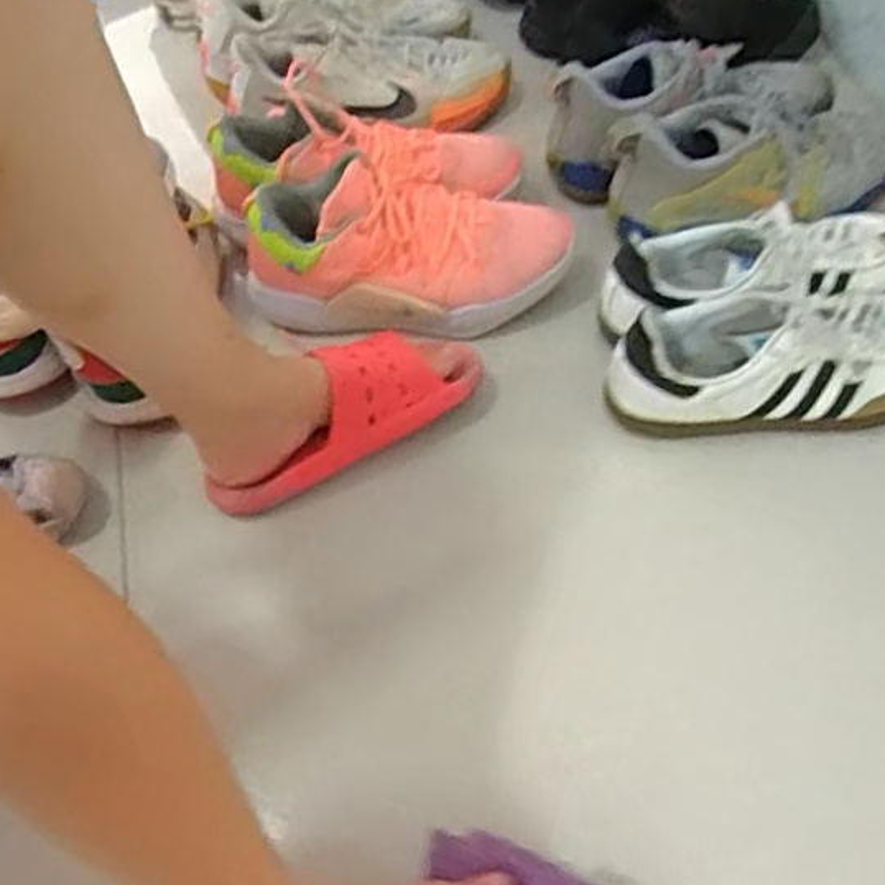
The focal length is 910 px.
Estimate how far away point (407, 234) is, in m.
0.763
